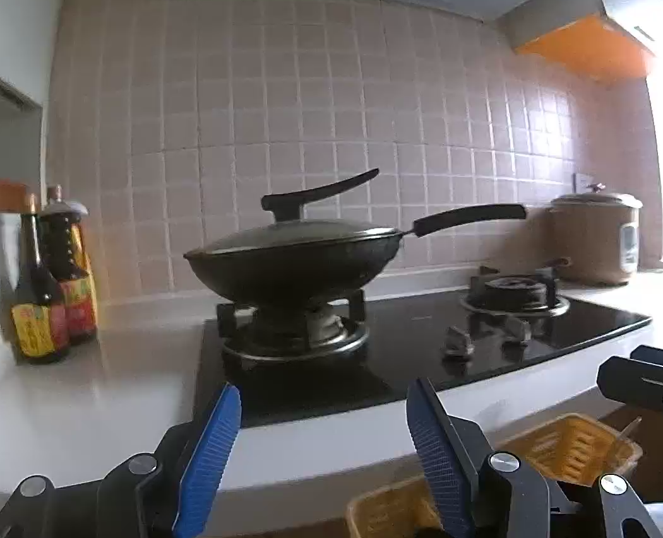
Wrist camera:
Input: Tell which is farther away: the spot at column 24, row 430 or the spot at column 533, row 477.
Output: The spot at column 24, row 430
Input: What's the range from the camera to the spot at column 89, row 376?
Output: About 438 millimetres
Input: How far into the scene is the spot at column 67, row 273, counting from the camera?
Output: About 563 millimetres
